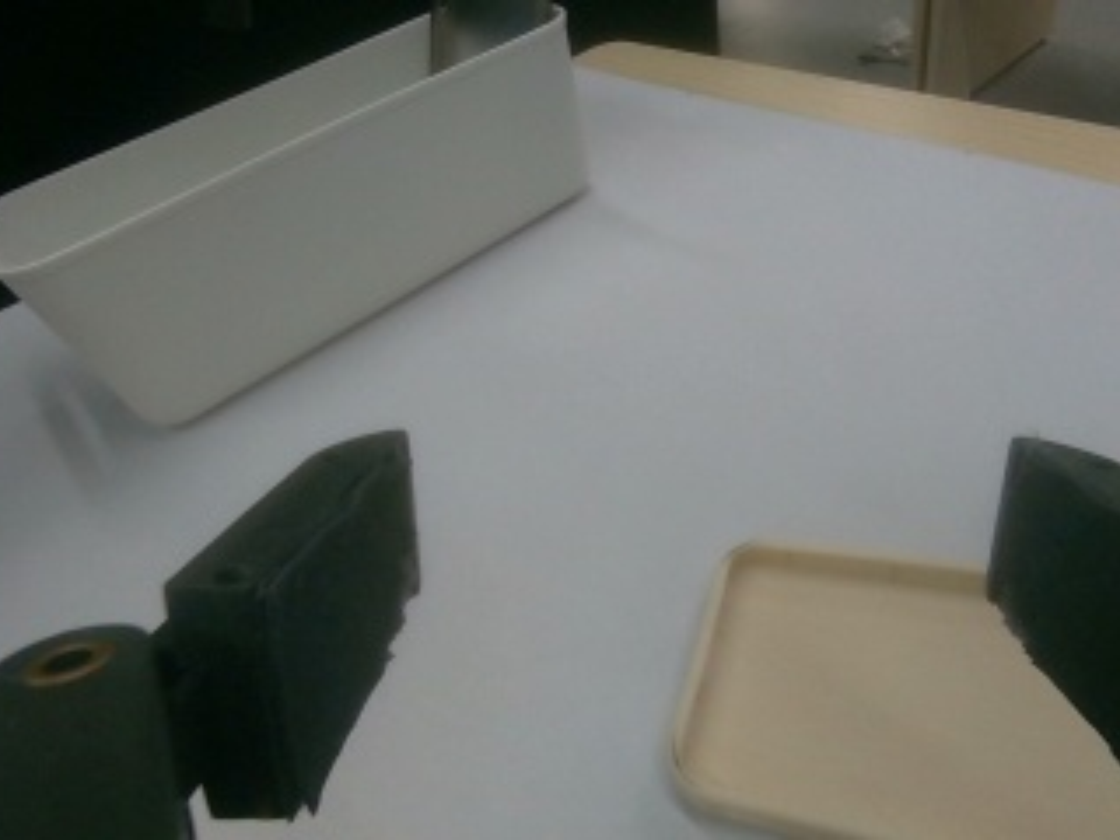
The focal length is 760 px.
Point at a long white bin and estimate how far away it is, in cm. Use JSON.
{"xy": [197, 253], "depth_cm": 31.6}
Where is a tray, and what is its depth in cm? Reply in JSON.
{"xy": [873, 726], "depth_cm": 20.2}
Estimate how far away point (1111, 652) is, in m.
0.08
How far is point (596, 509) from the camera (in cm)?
27.2
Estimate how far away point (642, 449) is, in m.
0.29
